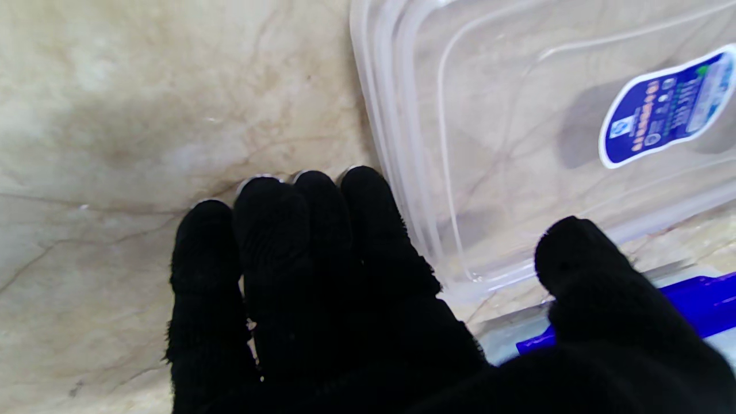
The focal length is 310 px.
Prompt: distance from camera to the lid at x=516, y=126?
A) 4 inches B) 8 inches
Response: A

Prompt: I'm checking: the spot at pixel x=183, y=365 further than 4.3 inches from the camera?
A) Yes B) No
Response: B

Prompt: Can you tell how far the spot at pixel x=401, y=237 is from the camera?
A) 11 inches B) 4 inches C) 7 inches D) 18 inches
Response: B

Prompt: i need the depth for the spot at pixel x=30, y=188
A) 2 inches B) 4 inches
Response: B

